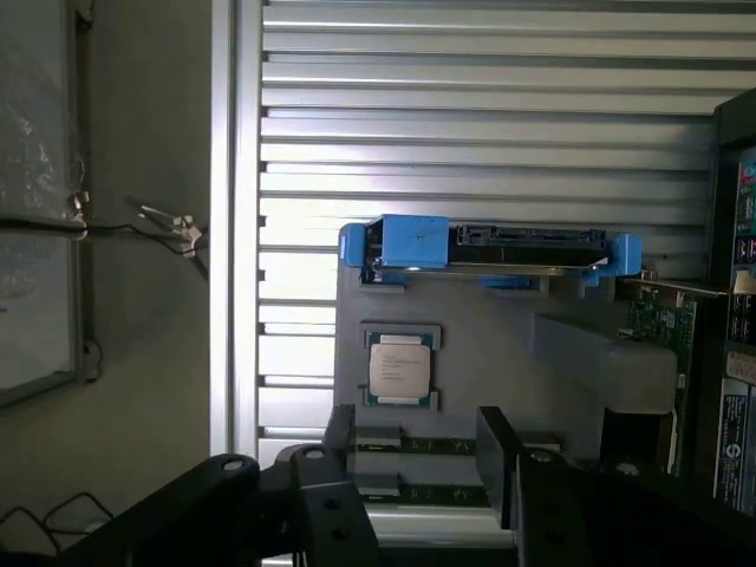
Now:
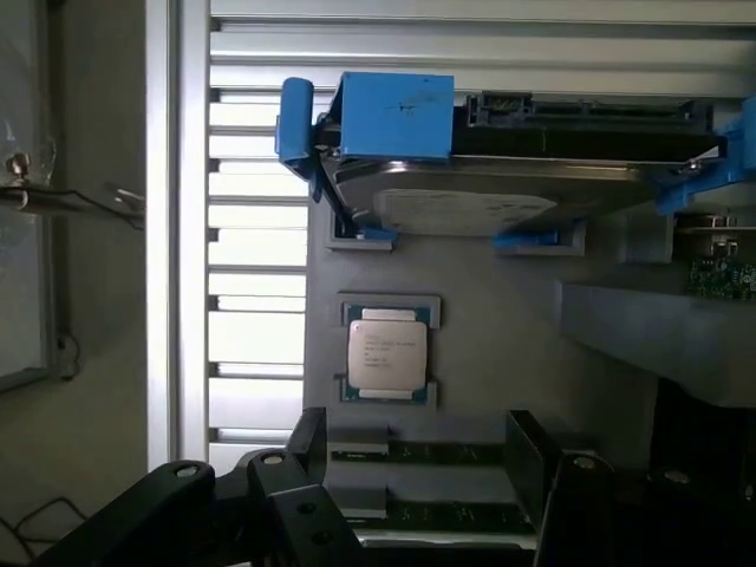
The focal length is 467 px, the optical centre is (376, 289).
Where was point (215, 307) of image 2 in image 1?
[263, 332]
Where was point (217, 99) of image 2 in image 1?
[266, 170]
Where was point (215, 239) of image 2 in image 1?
[263, 278]
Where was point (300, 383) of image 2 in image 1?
[331, 391]
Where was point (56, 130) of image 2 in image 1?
[83, 150]
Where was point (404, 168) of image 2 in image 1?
[418, 268]
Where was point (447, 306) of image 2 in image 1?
[445, 333]
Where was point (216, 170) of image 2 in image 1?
[264, 225]
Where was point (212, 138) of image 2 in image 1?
[261, 200]
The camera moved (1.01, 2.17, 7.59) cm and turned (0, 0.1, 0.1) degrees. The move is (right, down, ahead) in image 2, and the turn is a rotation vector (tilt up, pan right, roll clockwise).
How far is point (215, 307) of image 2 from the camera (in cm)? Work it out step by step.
Same point in image 1: (263, 332)
Lens distortion: small
Without the rotation = (263, 332) rotated by (0, -0.1, -0.1) degrees = (262, 332)
Shift in x = 262 - 215 = 47 px
Pixels from centre = 262 - 376 = -114 px
Depth = (focal length × move right - pixels from centre × move ahead) / shift = (467 × 1.01 - (-114) × 7.59) / 47 = (471.67 - (-865.26)) / 47 = 1336.93 / 47 = 28.4 cm
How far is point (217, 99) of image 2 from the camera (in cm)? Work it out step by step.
Same point in image 1: (266, 170)
Lens distortion: small
Without the rotation = (266, 170) rotated by (0, -0.1, -0.1) degrees = (265, 170)
Shift in y = 170 - 99 = 71 px
Pixels from centre = 170 - 289 = -119 px
Depth = (focal length × move down - pixels from centre × move ahead) / shift = (467 × 2.17 - (-119) × 7.59) / 71 = (1013.39 - (-903.21)) / 71 = 1916.6 / 71 = 27.0 cm
